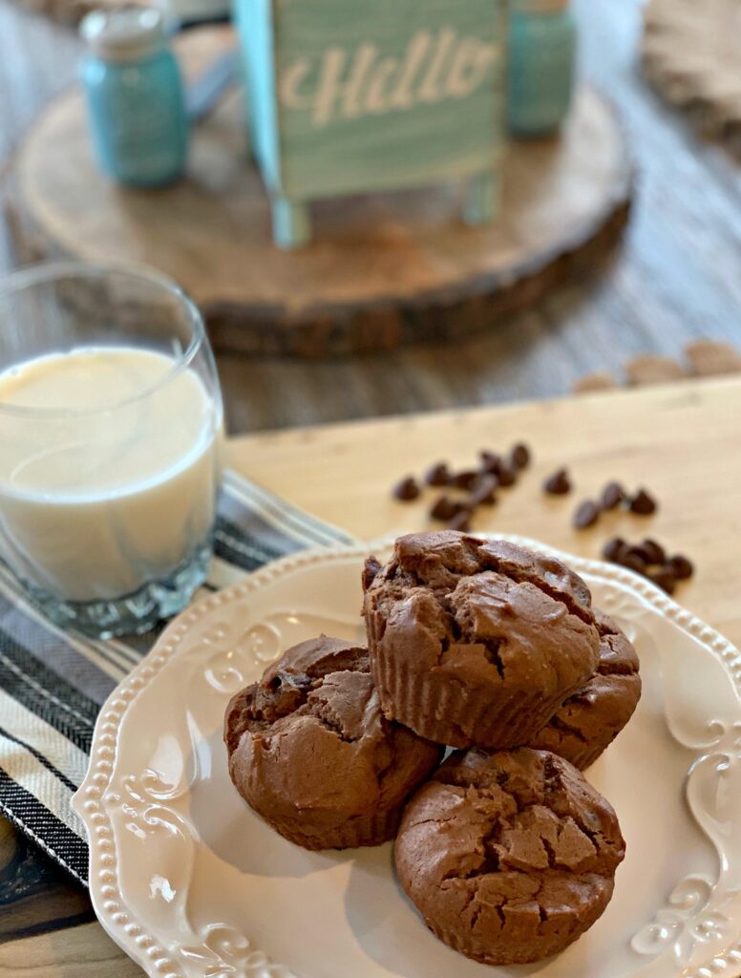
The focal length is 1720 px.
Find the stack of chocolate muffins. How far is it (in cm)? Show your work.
Position in the image: (477, 701)
Endpoints: (366, 566), (565, 945)
Size in the image = √((565 - 366)² + (945 - 566)²) = 428 px
Physical size ≈ 12.6 cm
Distance = focal length × physical size / size in the image = 1720 × 12.6 / 428 = 50.6 cm
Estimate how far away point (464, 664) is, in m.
0.494
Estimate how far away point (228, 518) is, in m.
0.655
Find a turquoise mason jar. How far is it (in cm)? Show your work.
Position in the image: (135, 96)
Endpoints: (117, 9), (151, 185)
Size in the image = √((151 - 117)² + (185 - 9)²) = 179 px
Physical size ≈ 9.6 cm
Distance = focal length × physical size / size in the image = 1720 × 9.6 / 179 = 92.2 cm
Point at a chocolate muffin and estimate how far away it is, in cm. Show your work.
Position in the image: (477, 639)
Endpoints: (366, 605), (592, 672)
Size in the image = √((592 - 366)² + (672 - 605)²) = 236 px
Physical size ≈ 6.9 cm
Distance = focal length × physical size / size in the image = 1720 × 6.9 / 236 = 50.3 cm
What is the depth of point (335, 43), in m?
0.829
